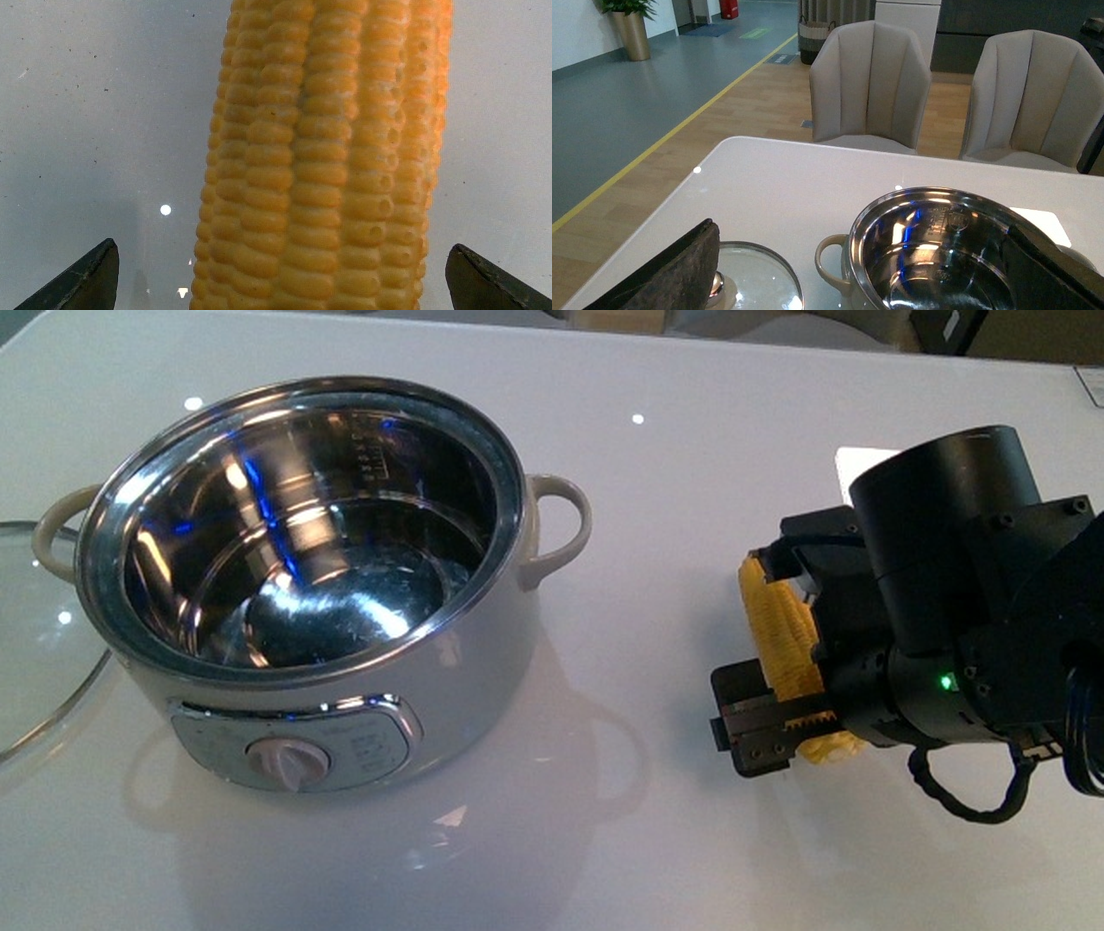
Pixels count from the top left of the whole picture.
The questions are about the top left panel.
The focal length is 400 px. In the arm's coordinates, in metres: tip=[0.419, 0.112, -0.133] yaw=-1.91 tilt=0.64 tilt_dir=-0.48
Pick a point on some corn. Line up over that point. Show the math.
Corn: at (330, 173)
Going straight down, the gripper lands at: (280, 255)
Error right in the picture: about 0.001 m
Error up in the picture: about 0.017 m
Picture right, in the arm's axes = (cos(yaw), sin(yaw)) = (cos(-1.91), sin(-1.91)) = (-0.333, -0.943)
Picture up, in the arm's axes = (-sin(yaw), cos(yaw)) = (0.943, -0.333)
Move = error right * picture right + error up * picture up = 0.001 * (-0.333, -0.943) + 0.017 * (0.943, -0.333) = (0.016, -0.007) m
Target = tip + move = (0.419, 0.112) + (0.016, -0.007) = (0.435, 0.105) m
Length of the move = sqrt(0.016^2 + (-0.007)^2) = 0.017 m
Lined up before the move (within 0.02 m)? 0.017 < 0.02, so yes
